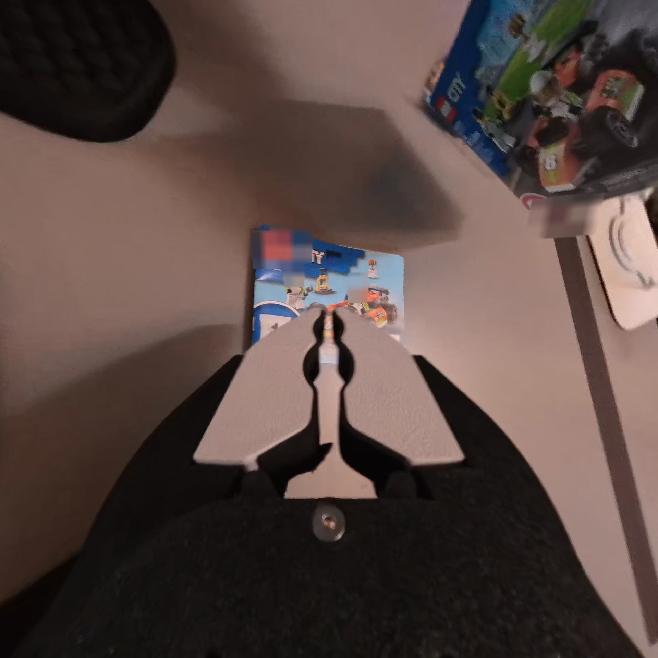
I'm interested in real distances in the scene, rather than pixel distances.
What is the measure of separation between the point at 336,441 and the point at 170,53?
1.079 ft

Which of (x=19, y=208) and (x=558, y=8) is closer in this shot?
(x=558, y=8)

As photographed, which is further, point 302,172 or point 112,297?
point 302,172

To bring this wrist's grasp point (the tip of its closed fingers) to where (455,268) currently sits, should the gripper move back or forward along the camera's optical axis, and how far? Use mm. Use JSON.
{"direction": "forward", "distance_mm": 150}

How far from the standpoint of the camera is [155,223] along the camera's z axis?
0.20 metres

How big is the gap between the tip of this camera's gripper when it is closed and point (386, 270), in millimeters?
137

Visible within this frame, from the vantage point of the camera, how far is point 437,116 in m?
0.31

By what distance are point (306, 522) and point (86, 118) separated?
265 millimetres

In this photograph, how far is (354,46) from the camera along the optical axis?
28.5 centimetres

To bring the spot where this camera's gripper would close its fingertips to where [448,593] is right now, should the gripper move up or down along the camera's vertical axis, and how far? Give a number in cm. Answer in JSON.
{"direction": "down", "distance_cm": 4.8}

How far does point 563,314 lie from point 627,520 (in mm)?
266

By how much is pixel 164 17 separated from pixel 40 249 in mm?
211

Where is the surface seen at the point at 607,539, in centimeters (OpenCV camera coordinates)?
(32.6, 24.7, 32.4)

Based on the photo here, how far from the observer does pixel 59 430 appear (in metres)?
0.17

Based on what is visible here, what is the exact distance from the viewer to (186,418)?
7.3 cm

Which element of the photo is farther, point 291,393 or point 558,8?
point 558,8

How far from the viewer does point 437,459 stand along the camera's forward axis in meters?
0.06

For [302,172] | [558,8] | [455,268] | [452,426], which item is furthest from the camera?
[455,268]

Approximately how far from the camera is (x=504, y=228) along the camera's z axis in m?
0.33

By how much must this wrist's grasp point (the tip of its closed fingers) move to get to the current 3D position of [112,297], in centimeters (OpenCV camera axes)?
(-14.6, -1.3, 4.2)

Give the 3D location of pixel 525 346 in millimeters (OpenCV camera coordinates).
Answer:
(226, 20, 317)

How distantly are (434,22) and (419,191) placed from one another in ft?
0.75

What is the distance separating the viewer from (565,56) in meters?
0.13

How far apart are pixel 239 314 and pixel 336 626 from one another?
0.20m

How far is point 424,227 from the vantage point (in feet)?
0.94

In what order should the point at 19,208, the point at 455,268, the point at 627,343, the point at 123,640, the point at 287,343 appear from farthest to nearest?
the point at 627,343 > the point at 455,268 > the point at 19,208 > the point at 287,343 > the point at 123,640

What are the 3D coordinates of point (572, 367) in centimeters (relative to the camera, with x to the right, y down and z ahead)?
(30.0, 4.8, 34.0)
